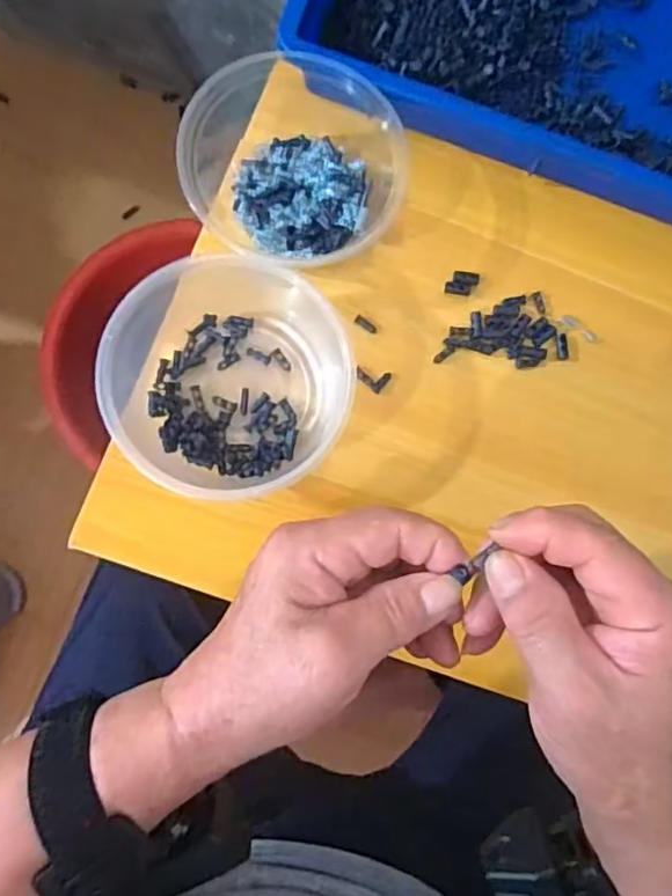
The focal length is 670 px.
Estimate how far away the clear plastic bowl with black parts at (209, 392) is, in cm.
42.2
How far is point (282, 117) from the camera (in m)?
0.41
